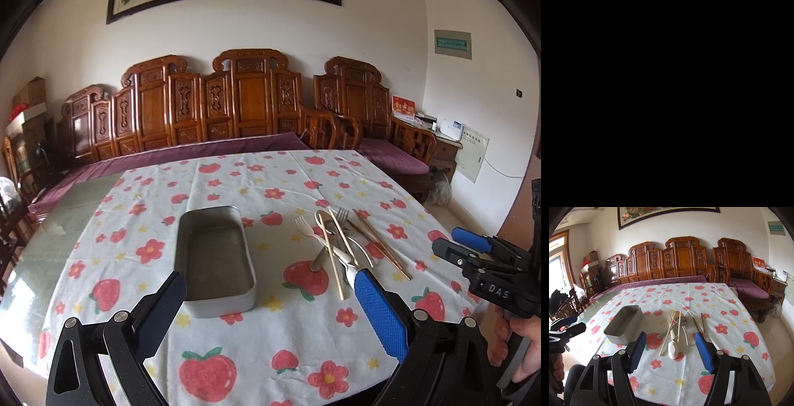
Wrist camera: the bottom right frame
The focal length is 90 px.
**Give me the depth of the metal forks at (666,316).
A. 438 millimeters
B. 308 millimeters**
A

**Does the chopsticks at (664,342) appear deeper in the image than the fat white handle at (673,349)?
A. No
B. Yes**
B

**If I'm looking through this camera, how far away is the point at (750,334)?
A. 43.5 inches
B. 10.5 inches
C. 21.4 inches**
B

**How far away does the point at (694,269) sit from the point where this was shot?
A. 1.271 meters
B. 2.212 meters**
A

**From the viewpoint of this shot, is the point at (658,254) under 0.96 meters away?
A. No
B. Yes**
A

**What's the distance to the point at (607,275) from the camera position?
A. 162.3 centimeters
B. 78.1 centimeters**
A

